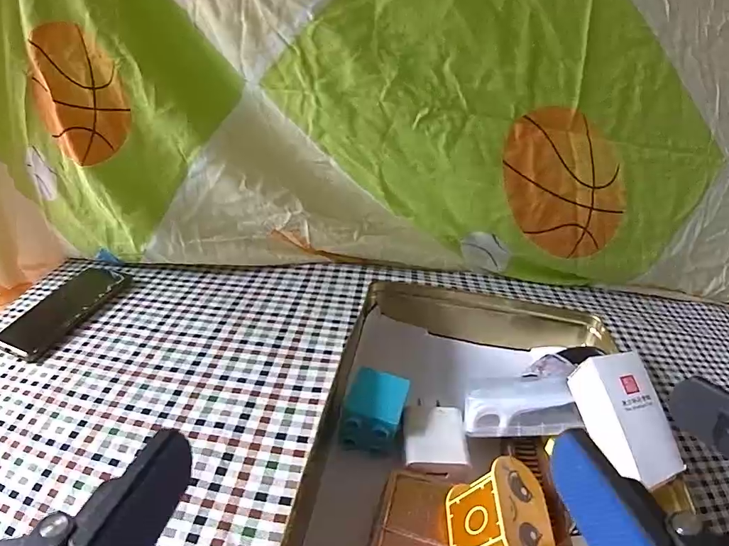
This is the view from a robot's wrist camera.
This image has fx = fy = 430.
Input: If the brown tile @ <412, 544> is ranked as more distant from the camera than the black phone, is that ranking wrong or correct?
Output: Wrong
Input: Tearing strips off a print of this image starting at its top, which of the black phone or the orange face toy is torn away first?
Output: The black phone
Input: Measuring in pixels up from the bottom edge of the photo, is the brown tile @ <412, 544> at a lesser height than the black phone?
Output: Yes
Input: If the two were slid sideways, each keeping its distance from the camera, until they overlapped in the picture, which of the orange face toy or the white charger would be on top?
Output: The orange face toy
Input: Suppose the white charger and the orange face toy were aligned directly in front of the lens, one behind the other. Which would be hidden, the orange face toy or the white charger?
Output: The white charger
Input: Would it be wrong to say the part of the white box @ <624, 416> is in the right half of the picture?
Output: No
